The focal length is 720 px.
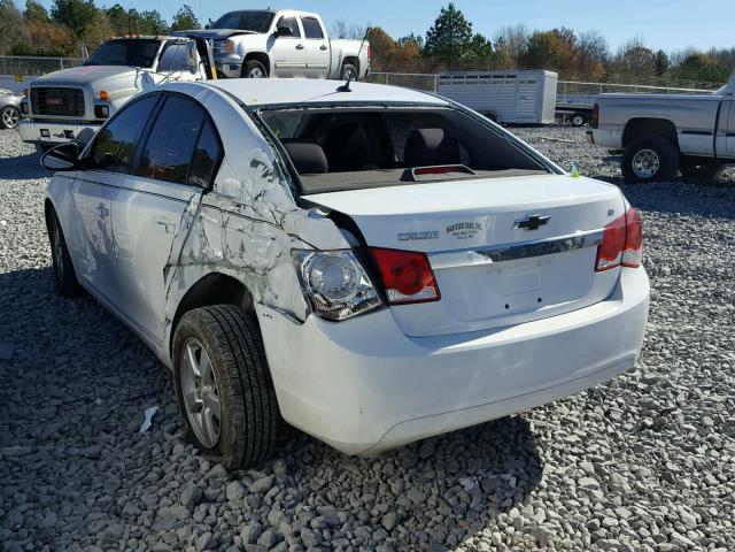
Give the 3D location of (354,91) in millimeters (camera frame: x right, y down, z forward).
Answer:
(-70, -976, 3797)

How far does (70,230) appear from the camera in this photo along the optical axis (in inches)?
194

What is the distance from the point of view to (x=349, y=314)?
8.11 feet

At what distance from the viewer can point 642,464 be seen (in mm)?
3250

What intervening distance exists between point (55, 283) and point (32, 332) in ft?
3.37

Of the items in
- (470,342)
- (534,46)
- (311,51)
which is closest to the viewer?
(470,342)

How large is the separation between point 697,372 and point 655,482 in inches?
54.5

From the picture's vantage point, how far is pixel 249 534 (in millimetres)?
2682

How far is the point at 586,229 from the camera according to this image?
2908mm

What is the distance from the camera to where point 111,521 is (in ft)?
9.20

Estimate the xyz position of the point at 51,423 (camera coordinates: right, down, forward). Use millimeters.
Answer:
(-1571, 733, 3561)

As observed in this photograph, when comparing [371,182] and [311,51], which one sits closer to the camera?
[371,182]

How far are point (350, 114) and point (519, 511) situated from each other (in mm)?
2462

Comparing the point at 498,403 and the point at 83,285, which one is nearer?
the point at 498,403

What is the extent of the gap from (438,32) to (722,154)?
5928 centimetres

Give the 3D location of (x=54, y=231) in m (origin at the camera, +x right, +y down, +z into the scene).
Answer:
(-2.41, -0.34, 5.52)

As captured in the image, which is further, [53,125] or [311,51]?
[311,51]

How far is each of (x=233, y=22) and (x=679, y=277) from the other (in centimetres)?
1322

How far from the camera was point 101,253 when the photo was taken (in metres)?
4.39

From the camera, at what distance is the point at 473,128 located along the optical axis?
3912 mm

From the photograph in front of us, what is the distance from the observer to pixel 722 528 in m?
2.82

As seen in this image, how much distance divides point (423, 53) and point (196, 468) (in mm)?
63424

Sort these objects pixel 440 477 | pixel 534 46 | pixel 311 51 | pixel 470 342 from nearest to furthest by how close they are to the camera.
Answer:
pixel 470 342
pixel 440 477
pixel 311 51
pixel 534 46
